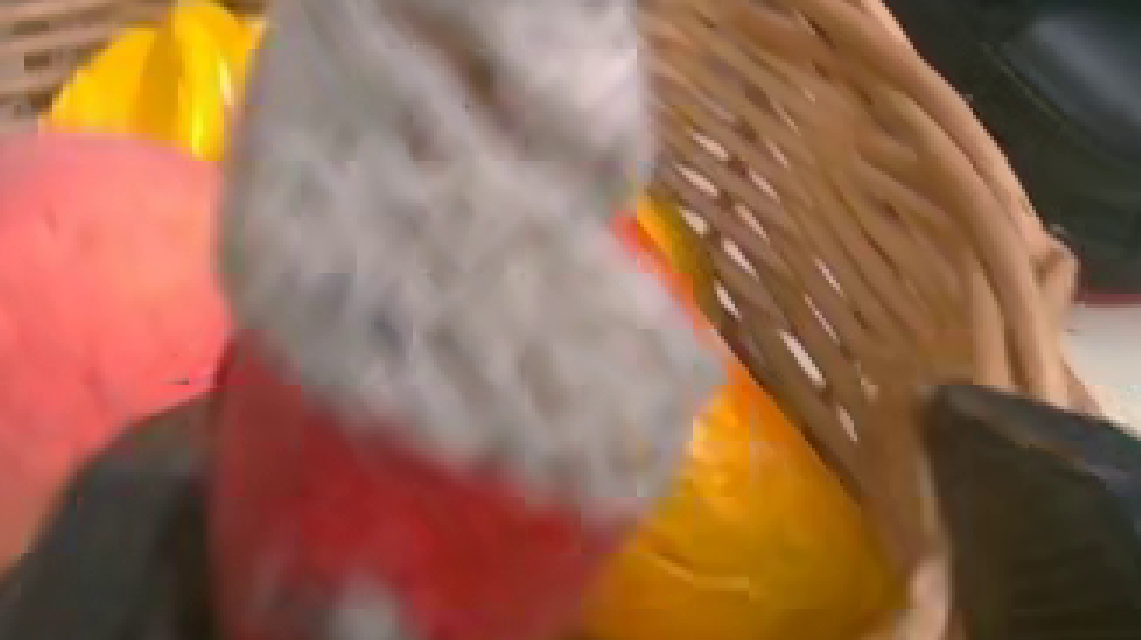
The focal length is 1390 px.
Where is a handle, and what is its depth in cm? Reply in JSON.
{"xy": [421, 299], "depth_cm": 5.8}
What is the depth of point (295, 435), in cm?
6.0
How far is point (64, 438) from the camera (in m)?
0.142
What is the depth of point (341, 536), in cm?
6.1
